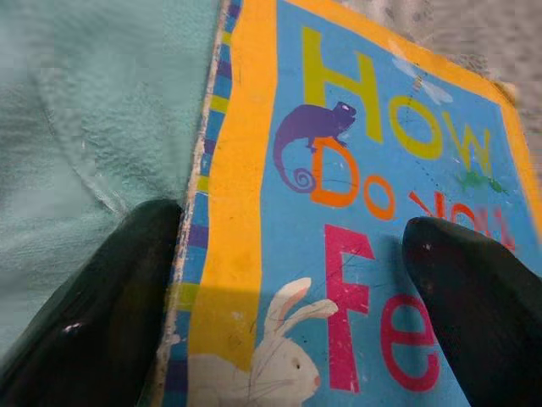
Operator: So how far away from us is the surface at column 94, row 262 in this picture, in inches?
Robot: about 2.7 in
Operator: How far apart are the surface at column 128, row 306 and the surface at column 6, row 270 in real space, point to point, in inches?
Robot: about 1.5 in
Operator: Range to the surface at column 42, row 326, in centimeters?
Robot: about 5.7 cm
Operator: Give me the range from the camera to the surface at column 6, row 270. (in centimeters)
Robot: about 8.0 cm
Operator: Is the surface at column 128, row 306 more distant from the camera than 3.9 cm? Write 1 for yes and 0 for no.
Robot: 1
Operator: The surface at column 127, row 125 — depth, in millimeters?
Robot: about 91 mm
